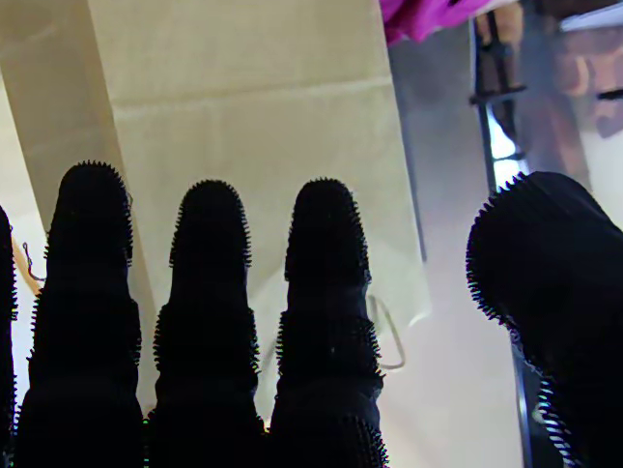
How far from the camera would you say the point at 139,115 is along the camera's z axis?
8.13 inches

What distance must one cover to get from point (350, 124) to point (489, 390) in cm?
97.9

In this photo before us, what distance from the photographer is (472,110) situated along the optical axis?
109.4 cm

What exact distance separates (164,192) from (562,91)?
1722mm

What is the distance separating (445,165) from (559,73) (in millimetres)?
856

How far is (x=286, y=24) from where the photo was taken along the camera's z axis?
280 millimetres

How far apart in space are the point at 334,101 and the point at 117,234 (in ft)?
0.769

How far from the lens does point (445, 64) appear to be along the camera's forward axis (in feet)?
3.368

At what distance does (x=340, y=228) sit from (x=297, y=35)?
0.669 feet

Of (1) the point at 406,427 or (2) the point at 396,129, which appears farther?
(1) the point at 406,427

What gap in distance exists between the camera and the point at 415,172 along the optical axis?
1003 mm

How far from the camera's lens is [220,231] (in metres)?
0.107

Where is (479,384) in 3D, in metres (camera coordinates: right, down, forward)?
(0.316, 0.291, 1.149)

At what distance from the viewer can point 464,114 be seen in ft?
3.539

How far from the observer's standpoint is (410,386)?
3.301 feet

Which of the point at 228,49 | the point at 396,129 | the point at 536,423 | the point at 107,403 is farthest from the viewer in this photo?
the point at 536,423

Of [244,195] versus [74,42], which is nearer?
[74,42]

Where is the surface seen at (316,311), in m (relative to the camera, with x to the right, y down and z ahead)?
(0.000, 0.015, 0.105)

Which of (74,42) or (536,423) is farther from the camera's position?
(536,423)

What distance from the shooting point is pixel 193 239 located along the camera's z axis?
106 millimetres

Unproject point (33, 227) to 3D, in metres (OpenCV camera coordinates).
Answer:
(-0.308, -0.006, 0.542)

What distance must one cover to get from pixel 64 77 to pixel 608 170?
195.3 cm

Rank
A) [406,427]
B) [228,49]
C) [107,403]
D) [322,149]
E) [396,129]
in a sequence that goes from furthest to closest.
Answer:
[406,427] > [396,129] > [322,149] > [228,49] > [107,403]
